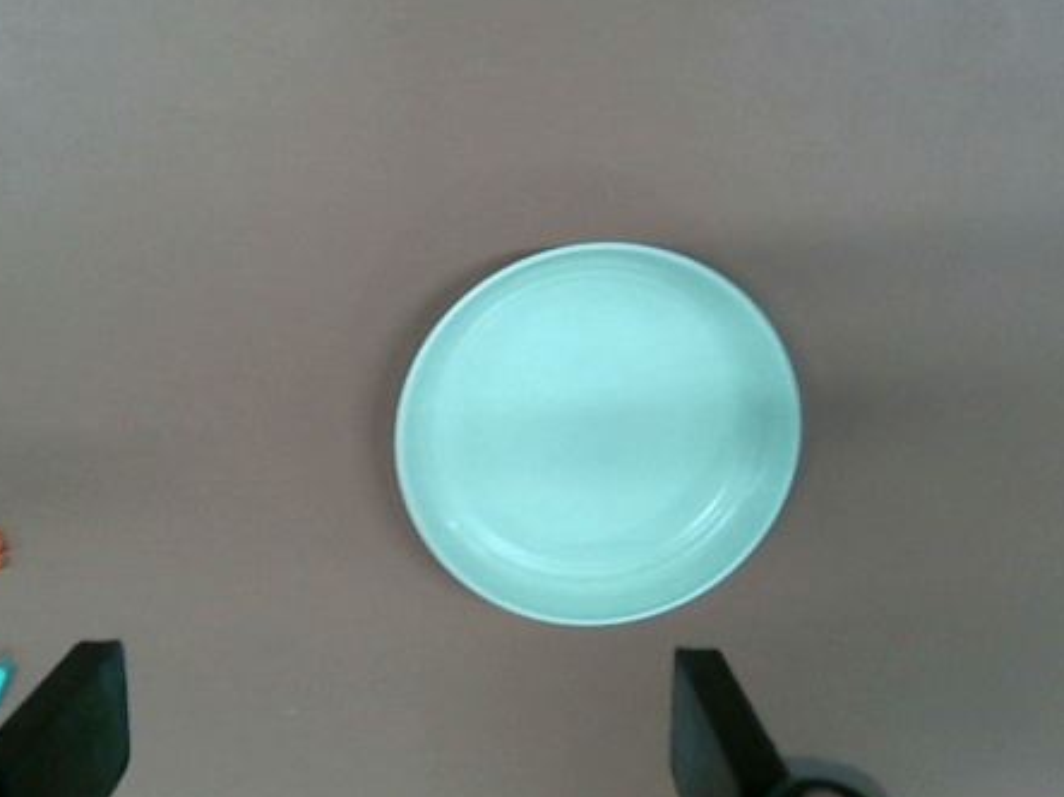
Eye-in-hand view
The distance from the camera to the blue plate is 47.4 cm.
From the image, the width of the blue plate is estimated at 19.7 cm.
